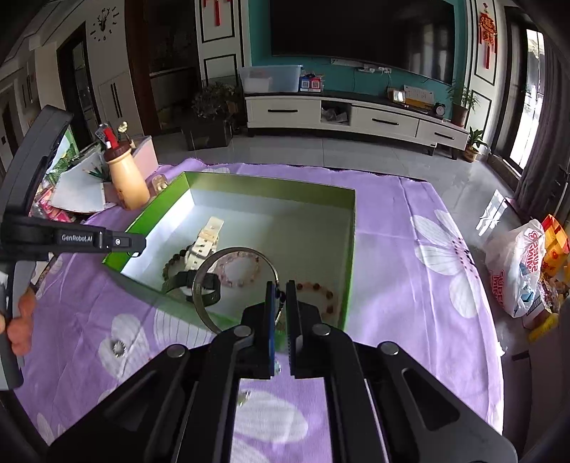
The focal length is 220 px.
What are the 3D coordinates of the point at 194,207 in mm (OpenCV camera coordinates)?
(-160, -44, 380)

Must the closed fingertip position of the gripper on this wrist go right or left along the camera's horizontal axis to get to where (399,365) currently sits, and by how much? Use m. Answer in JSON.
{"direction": "right", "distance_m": 0.037}

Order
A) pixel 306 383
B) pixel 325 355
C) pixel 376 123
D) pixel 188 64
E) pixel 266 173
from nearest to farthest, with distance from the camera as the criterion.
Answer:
pixel 325 355
pixel 306 383
pixel 266 173
pixel 376 123
pixel 188 64

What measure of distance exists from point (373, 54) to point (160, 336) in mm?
2151

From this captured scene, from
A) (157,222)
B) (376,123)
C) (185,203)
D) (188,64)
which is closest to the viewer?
(157,222)

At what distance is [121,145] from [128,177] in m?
0.070

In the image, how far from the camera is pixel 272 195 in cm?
32.3

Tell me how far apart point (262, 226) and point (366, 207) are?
18.6cm

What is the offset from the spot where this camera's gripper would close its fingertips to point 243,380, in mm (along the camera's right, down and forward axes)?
(-40, 115, 54)

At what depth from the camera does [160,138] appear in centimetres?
208.6

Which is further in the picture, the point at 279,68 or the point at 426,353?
the point at 279,68

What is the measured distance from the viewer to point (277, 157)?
58.62 inches

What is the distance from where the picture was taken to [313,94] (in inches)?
57.25

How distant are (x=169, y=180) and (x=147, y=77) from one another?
8.311 ft

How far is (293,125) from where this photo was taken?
5.401 ft

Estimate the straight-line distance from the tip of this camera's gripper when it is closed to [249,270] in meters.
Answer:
0.158

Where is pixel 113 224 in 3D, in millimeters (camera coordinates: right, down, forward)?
(-354, -15, 362)

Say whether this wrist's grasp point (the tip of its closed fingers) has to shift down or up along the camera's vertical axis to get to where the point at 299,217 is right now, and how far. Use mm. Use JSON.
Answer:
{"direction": "up", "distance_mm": 59}

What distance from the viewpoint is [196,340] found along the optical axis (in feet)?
0.701

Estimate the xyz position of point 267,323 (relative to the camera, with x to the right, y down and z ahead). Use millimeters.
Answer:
(-6, 38, 84)

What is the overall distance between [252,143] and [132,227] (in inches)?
63.32

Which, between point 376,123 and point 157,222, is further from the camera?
point 376,123

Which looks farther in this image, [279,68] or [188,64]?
[188,64]

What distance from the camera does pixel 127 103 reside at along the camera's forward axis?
1784mm

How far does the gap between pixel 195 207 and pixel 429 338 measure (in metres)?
0.420

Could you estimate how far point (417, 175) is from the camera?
4.434 feet

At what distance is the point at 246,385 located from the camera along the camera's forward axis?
17.9 centimetres
